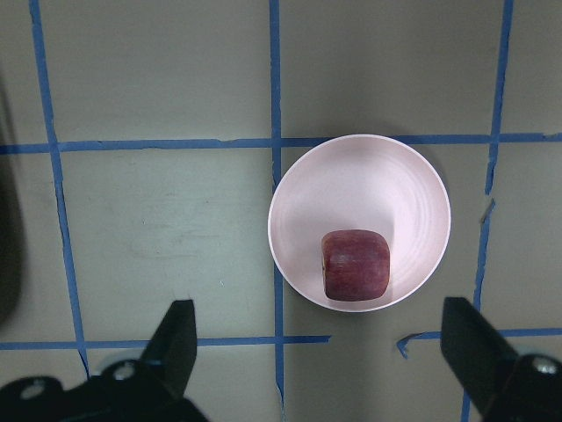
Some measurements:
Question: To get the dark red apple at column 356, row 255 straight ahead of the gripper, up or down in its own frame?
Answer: Down.

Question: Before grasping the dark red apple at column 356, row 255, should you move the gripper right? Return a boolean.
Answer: True

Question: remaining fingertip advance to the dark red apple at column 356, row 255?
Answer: Around 23.3 cm.

